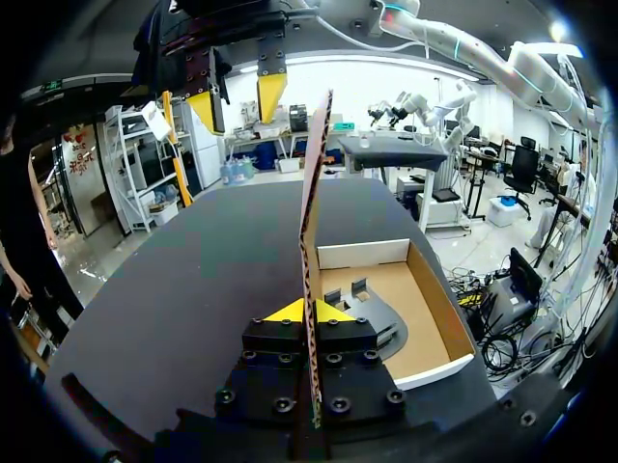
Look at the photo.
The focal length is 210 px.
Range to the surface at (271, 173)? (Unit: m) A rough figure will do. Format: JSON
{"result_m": 4.1}

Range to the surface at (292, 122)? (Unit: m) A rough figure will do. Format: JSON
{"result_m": 4.0}

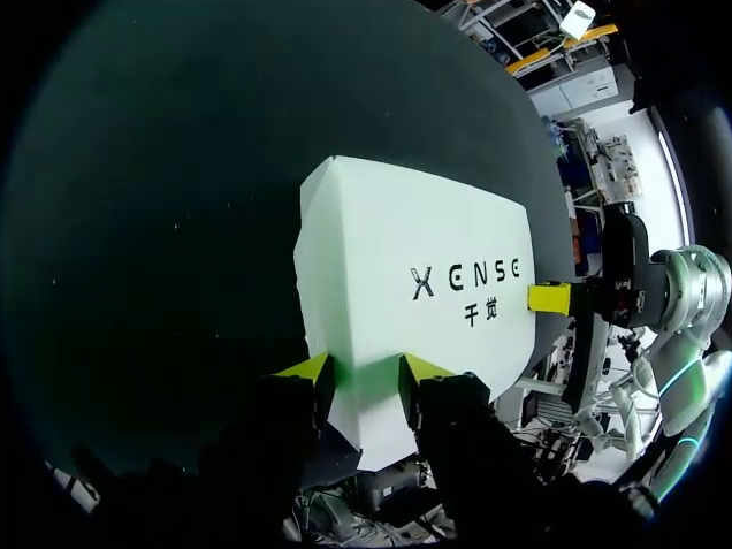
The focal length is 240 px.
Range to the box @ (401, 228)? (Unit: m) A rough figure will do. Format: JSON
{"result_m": 0.1}

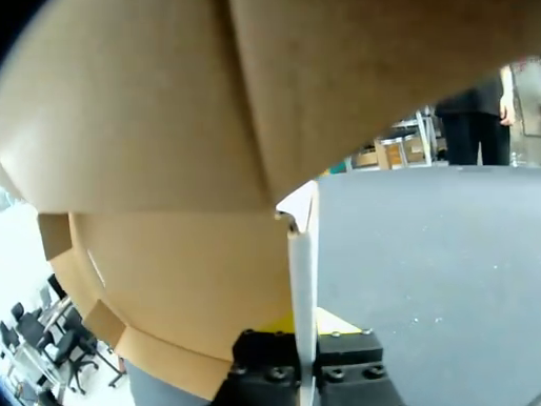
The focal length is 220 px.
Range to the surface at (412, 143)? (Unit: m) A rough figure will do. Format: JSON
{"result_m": 2.1}

